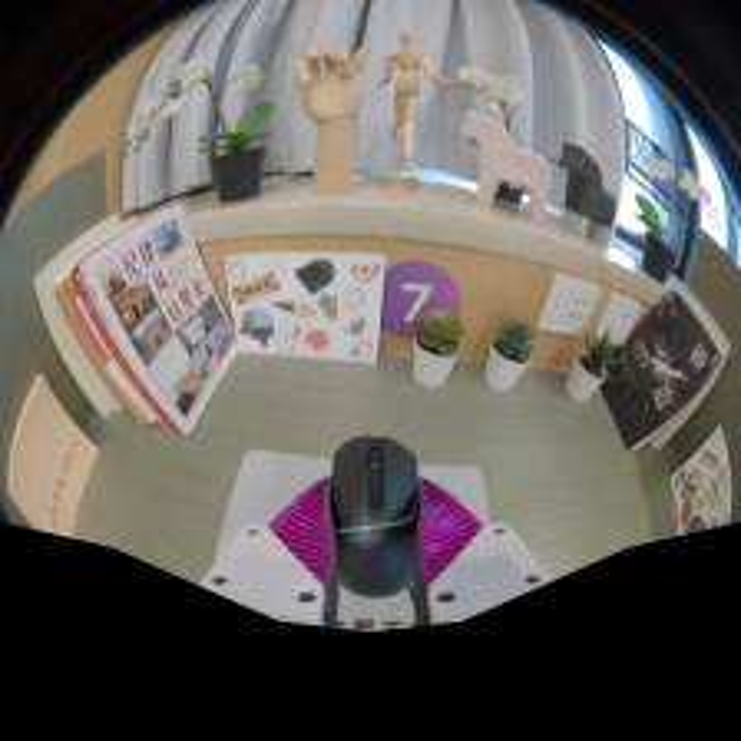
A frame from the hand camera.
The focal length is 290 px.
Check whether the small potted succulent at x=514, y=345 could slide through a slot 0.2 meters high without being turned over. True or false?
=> true
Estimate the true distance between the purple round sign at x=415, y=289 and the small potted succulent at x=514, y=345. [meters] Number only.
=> 0.143
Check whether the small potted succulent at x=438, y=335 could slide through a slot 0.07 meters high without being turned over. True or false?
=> false
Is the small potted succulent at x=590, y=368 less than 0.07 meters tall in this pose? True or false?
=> false
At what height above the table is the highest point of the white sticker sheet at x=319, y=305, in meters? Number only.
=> 0.138
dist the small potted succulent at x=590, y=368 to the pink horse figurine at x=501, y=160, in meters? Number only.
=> 0.323
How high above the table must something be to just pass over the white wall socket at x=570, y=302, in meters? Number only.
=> 0.153
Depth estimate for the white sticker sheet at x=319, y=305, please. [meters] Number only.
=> 0.357
